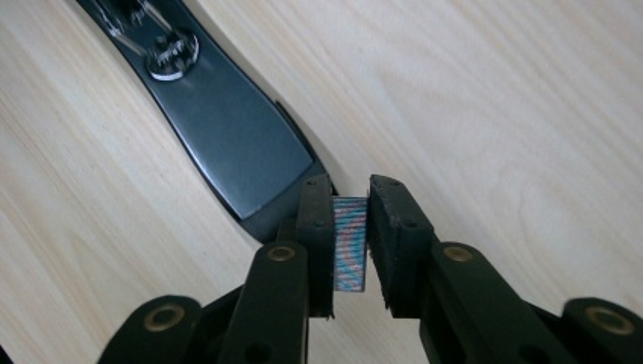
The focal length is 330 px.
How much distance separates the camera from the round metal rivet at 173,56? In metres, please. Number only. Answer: 0.154
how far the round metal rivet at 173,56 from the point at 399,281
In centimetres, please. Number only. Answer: 14.2
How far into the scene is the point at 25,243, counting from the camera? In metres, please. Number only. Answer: 0.173
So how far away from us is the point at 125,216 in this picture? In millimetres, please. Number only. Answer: 169
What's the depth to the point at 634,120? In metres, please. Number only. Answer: 0.156
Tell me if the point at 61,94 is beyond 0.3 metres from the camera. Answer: No.
